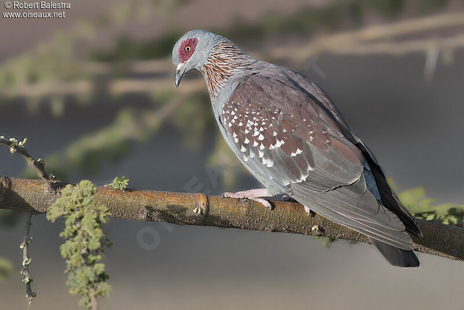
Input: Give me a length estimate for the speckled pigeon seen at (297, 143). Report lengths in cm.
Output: 32.5
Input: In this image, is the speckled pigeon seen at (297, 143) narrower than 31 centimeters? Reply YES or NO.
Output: YES
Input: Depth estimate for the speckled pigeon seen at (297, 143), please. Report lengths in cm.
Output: 72.9
